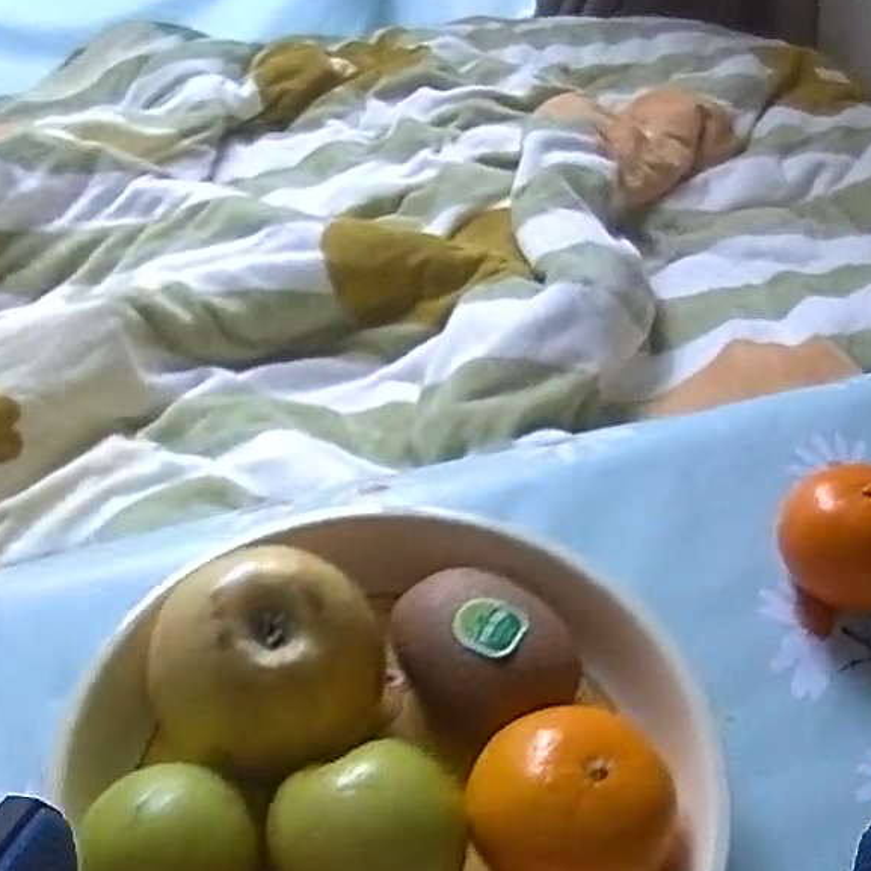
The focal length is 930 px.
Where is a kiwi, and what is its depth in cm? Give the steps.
Pixel: (479, 651)
Opposite edges: (408, 679), (556, 613)
Size in pixels = √((556 − 408)² + (679 − 613)²) = 162 px
Actual size ≈ 5.0 cm
Depth = focal length × actual size / size in pixels = 930 × 5.0 / 162 = 28.7 cm
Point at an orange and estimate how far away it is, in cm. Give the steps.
Pixel: (571, 802)
Opposite edges: (470, 829), (674, 788)
Size in pixels = √((674 − 470)² + (829 − 788)²) = 208 px
Actual size ≈ 5.6 cm
Depth = focal length × actual size / size in pixels = 930 × 5.6 / 208 = 25.0 cm
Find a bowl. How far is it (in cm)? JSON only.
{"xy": [387, 550], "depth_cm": 31.7}
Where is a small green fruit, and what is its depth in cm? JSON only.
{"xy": [169, 835], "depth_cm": 22.4}
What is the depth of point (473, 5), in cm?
139.3
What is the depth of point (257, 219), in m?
0.74
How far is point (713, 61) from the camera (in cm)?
106.7
